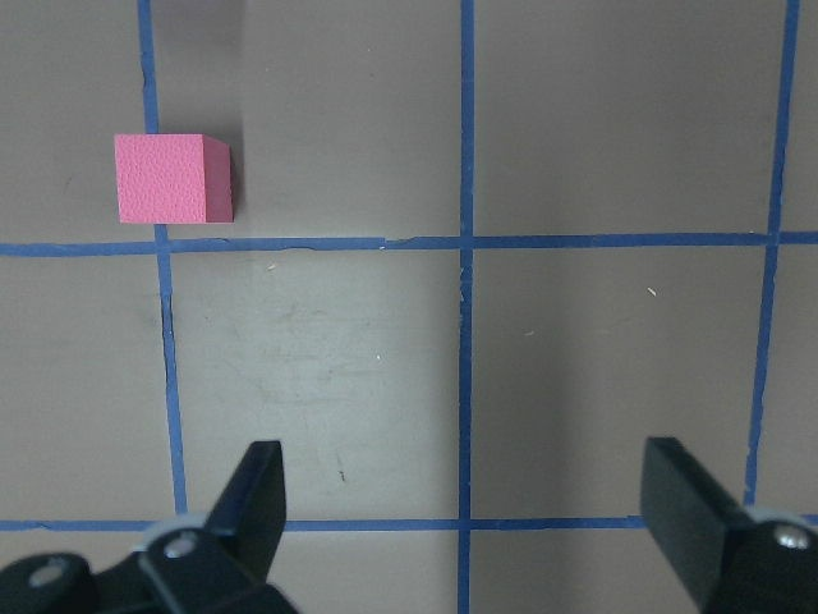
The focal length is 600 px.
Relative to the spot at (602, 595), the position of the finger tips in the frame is higher.
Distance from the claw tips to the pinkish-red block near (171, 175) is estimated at 33.0 cm.
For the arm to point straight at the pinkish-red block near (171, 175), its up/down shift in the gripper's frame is 7.3 cm up.
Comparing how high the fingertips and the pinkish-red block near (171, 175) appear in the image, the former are lower.
